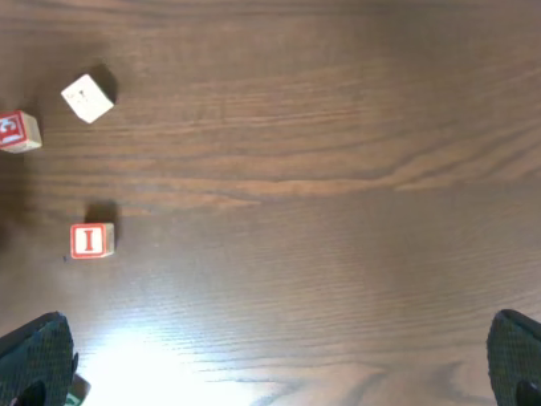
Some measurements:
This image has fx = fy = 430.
Fingertips to the block located at (15,130): how far? about 39.1 cm
sideways offset the cube located at (88,101) vs gripper 17.6 cm left
how much further forward from the fingertips to the cube located at (88,101) about 32.4 cm
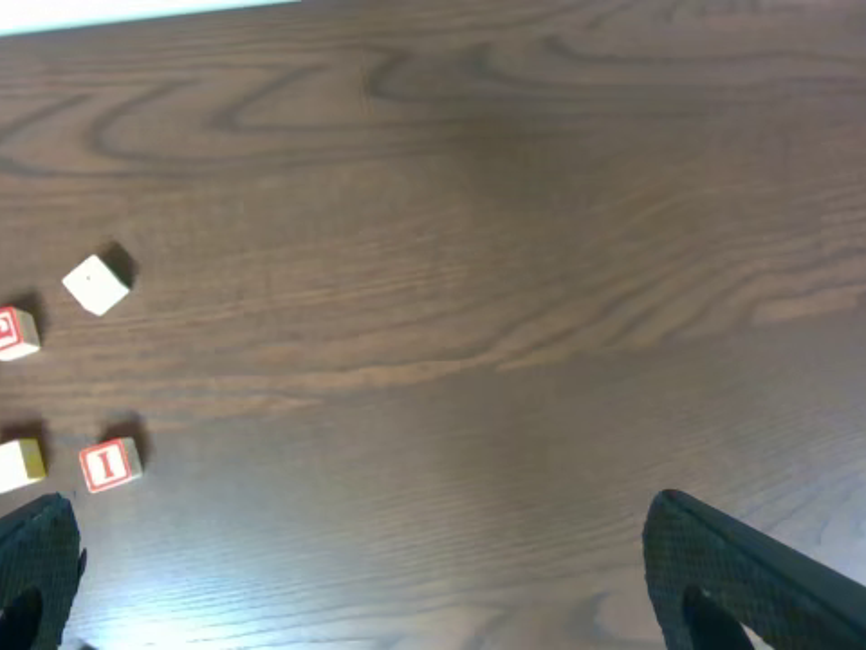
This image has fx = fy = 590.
Fingertips to the cube located at (4,327): how far? about 41.6 cm
sideways offset the plain pale block located at (92,282) vs gripper 19.5 cm left
how much further forward from the fingertips to the plain pale block located at (92,282) about 33.3 cm
